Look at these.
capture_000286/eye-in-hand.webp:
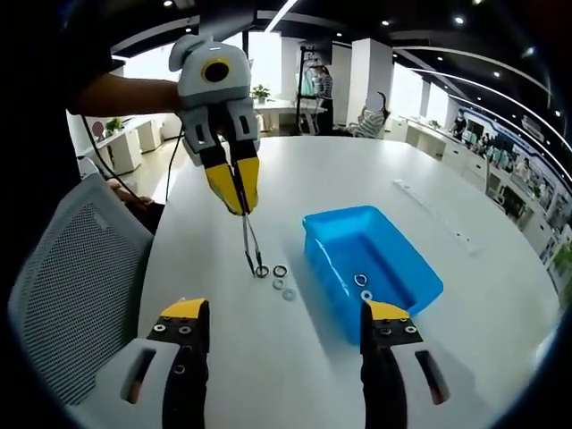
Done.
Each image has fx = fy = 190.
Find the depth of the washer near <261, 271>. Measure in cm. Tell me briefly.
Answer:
Estimated at 23.3 cm.
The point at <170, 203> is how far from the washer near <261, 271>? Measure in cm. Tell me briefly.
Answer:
Somewhere around 26.5 cm.
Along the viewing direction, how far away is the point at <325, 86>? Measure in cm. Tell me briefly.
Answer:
About 187.0 cm from the camera.
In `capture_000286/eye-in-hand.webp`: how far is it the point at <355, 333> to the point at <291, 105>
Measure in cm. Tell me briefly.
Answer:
Around 248.7 cm.
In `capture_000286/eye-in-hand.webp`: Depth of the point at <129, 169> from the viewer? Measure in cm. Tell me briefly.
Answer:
Approximately 232.8 cm.
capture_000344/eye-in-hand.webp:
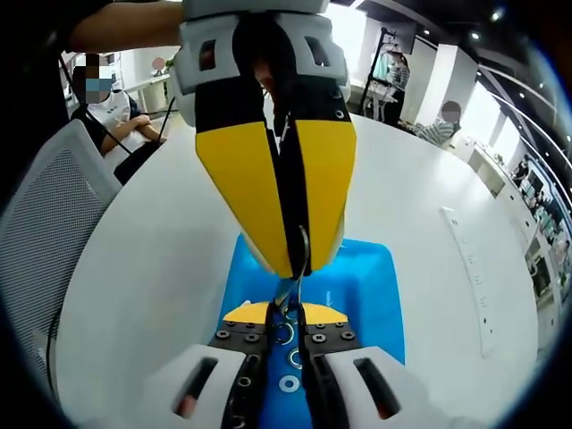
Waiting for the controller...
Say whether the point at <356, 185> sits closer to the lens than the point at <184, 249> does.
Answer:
Nope
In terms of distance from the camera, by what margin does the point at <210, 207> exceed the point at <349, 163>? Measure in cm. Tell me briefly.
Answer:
About 15.9 cm.
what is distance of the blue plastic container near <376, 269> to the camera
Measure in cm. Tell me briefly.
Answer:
Close to 14.5 cm.
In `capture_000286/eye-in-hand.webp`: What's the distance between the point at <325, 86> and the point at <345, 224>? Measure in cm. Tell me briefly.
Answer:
About 232.0 cm apart.
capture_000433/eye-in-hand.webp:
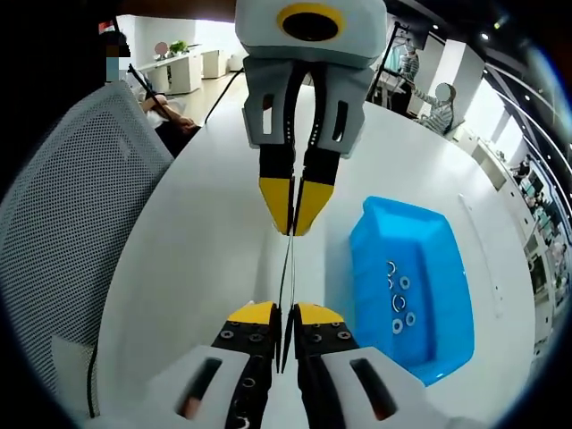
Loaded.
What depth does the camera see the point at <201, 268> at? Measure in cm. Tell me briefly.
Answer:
Close to 15.2 cm.
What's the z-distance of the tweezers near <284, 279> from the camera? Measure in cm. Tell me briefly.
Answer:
Maybe 15.8 cm.
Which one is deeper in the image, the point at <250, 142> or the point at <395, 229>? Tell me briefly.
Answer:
Probably the point at <395, 229>.
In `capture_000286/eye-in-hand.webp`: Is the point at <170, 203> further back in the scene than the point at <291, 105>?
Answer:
Nope
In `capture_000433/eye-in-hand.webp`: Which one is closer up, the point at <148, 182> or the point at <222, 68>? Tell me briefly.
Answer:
the point at <148, 182>
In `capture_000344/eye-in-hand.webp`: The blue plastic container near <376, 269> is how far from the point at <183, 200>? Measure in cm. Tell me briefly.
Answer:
They're about 23.1 cm apart.
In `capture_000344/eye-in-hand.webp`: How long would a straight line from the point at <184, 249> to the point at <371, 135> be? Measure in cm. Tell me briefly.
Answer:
Roughly 51.5 cm.
